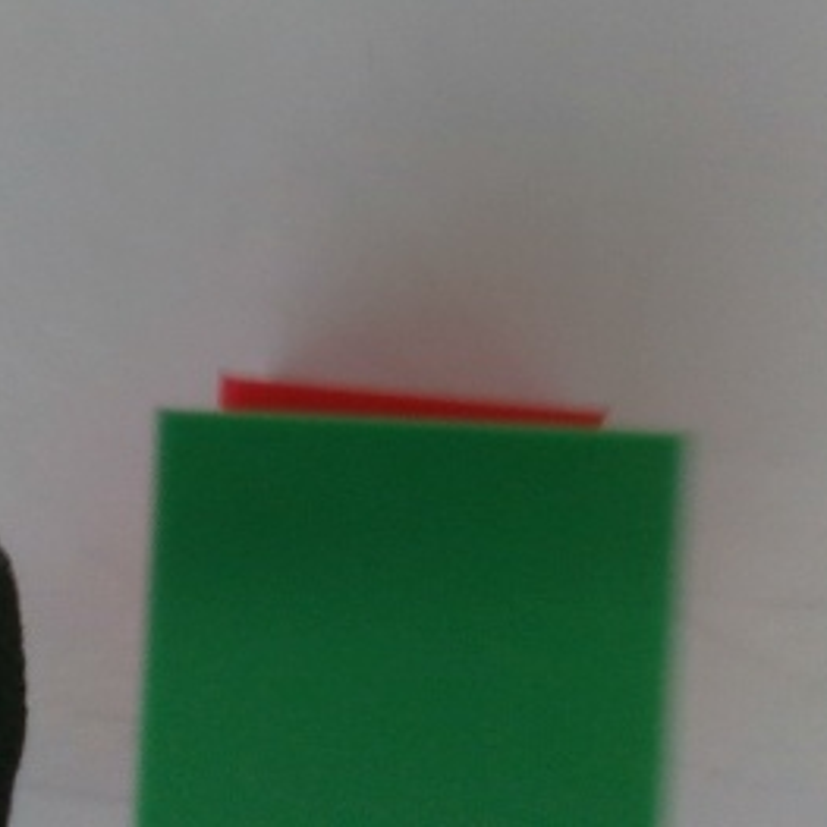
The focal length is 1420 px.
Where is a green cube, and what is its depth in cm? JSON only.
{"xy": [410, 605], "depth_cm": 13.9}
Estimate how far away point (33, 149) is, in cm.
23.9
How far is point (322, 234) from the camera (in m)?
0.24
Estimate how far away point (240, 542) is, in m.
0.14
